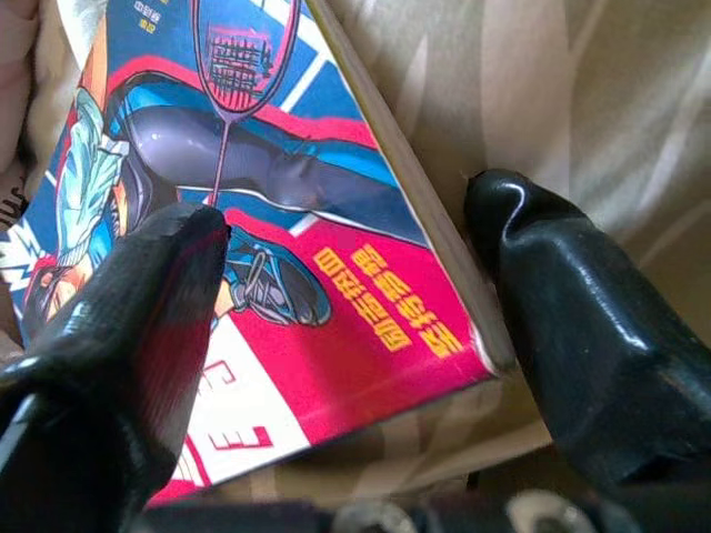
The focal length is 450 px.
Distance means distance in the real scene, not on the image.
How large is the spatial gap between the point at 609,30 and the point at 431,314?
0.209 feet

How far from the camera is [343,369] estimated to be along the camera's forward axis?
10.2cm

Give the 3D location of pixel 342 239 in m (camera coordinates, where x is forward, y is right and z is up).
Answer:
(0.100, -0.002, 0.005)

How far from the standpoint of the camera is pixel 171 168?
13.6 cm

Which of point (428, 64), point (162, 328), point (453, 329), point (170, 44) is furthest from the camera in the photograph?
point (170, 44)

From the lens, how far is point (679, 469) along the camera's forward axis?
0.052 metres

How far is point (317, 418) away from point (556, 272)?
0.218ft

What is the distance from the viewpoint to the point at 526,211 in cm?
7.7

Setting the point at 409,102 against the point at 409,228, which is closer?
the point at 409,228

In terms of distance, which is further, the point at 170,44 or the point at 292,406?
the point at 170,44

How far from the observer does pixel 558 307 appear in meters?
0.067

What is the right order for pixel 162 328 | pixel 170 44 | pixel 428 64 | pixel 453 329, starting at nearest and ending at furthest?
pixel 162 328 → pixel 453 329 → pixel 428 64 → pixel 170 44

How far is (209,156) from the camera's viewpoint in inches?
4.99

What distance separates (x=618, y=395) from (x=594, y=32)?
6.8cm

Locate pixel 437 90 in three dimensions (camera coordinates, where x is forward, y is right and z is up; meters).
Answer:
(0.104, 0.020, 0.041)

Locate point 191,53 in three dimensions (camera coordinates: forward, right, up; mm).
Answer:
(129, -47, 61)

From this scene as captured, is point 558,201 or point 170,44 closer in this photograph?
point 558,201

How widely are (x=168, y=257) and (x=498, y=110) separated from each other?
0.074 meters

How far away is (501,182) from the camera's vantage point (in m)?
0.083

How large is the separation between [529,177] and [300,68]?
58mm

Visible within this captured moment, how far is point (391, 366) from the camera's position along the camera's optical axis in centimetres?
9.3

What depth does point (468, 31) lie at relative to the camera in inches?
3.80

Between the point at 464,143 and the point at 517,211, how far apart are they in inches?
1.24
